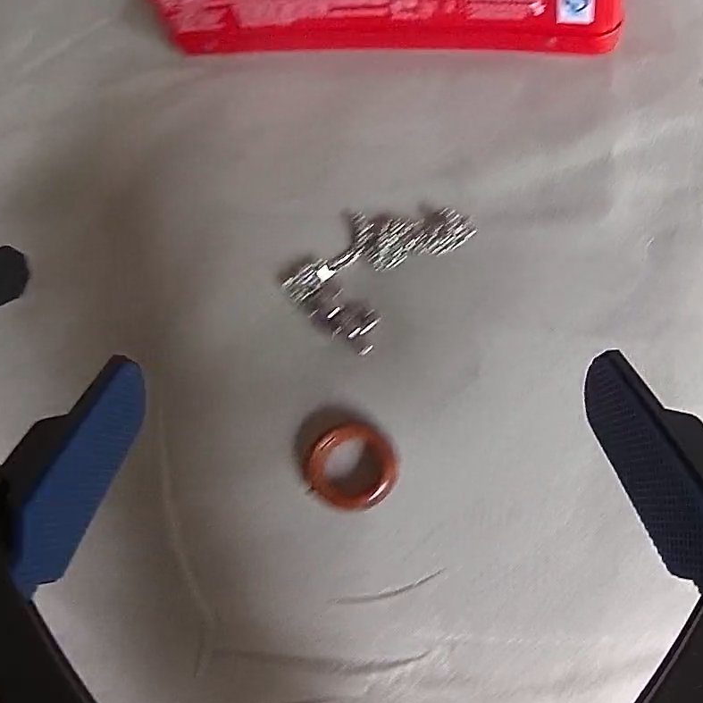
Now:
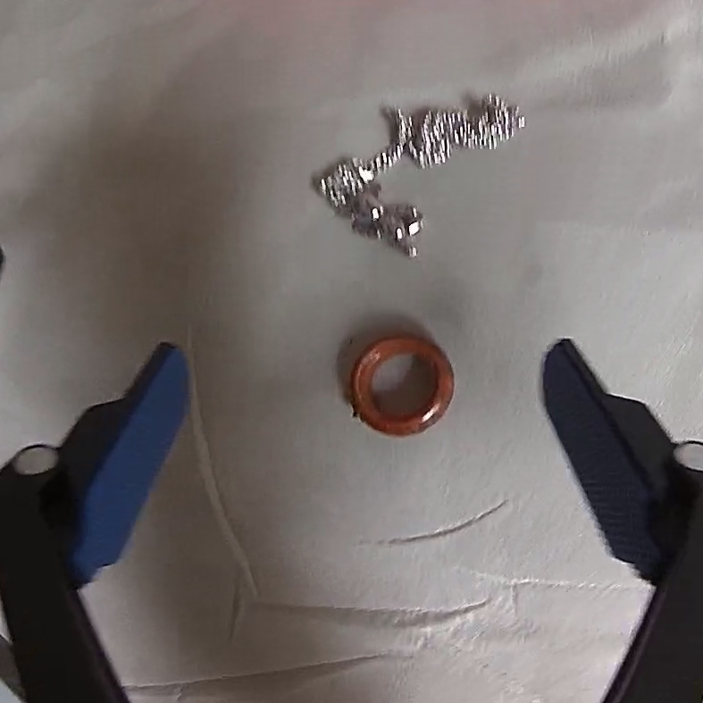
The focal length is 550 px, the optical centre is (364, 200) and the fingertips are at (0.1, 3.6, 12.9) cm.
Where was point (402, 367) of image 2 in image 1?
[353, 451]
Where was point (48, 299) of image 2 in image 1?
[21, 352]
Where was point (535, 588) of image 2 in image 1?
[467, 644]
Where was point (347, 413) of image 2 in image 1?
[302, 489]
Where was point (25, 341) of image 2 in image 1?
out of view
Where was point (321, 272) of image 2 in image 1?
[281, 361]
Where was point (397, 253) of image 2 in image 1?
[351, 349]
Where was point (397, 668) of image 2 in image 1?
out of view
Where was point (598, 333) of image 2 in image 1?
[530, 427]
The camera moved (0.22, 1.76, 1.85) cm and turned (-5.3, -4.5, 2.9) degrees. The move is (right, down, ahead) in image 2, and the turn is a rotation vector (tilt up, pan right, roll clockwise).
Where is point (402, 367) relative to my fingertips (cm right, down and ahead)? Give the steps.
In image 1: (353, 451)
Lens distortion: too large to triangulate
Depth by eye ≈ 15.5 cm
Right of the camera = (x − centre x) × depth ÷ focal length = (402 − 364) × 15.5 ÷ 550 = 1.1 cm
Down from the camera = (y − centre y) × depth ÷ focal length = (367 − 200) × 15.5 ÷ 550 = 4.7 cm
From the fingertips = (right, down, depth) − fingertips = (1.1, 4.7, 15.5) − (0.1, 3.6, 12.9) = (1.0, 1.1, 2.6) cm
Between the fingers? no
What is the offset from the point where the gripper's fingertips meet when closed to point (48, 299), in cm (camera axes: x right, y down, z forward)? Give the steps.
In image 1: (21, 352)
Lens distortion: too large to triangulate
Depth by eye ≈ 21.8 cm
Right of the camera ≈ -14.4 cm
Down from the camera ≈ 4.5 cm
From the fingertips = (right, down, depth) − fingertips = (-14.4, 4.5, 21.8) − (0.1, 3.6, 12.9) = (-14.5, 0.9, 8.9) cm
Between the fingers? no
